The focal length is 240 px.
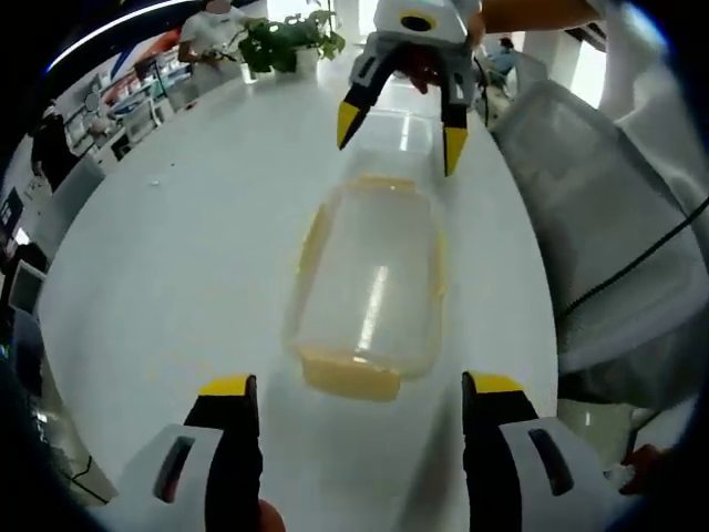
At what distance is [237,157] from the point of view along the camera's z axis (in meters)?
0.298

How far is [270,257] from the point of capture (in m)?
0.197

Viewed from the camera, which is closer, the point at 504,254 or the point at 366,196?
the point at 504,254

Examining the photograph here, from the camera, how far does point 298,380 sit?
143mm

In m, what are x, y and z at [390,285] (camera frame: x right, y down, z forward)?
(0.023, 0.015, 0.182)

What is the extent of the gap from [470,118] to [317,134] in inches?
12.67

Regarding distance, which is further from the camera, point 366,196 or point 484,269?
point 366,196

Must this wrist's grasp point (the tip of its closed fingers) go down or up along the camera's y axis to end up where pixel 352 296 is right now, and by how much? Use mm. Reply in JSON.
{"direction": "up", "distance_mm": 28}

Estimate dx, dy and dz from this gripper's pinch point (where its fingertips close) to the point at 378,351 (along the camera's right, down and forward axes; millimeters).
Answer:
(14, 8, 30)

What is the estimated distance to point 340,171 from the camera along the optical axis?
262mm

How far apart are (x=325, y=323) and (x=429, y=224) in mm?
131

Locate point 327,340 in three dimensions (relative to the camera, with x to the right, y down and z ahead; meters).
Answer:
(-0.024, 0.052, 0.159)

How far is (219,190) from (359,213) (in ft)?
0.630

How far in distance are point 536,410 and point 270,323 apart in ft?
0.733

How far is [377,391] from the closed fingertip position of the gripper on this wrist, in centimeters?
3.8

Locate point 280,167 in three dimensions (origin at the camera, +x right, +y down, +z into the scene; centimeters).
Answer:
(-10.3, -12.7, 27.2)

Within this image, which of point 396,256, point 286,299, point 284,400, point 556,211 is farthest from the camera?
point 556,211

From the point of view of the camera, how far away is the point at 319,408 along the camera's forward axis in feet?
0.437

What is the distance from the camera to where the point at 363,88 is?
6.99 inches

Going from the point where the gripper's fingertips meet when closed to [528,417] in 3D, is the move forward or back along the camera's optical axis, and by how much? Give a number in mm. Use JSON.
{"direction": "back", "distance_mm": 67}

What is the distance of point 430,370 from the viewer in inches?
5.75

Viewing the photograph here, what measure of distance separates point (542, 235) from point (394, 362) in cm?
23.8

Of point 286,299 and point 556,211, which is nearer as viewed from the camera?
point 286,299

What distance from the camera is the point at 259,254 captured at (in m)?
0.199

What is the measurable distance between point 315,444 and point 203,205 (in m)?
0.285

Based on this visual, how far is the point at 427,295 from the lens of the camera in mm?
177

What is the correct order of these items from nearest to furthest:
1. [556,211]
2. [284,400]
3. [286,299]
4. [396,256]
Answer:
[284,400], [286,299], [396,256], [556,211]
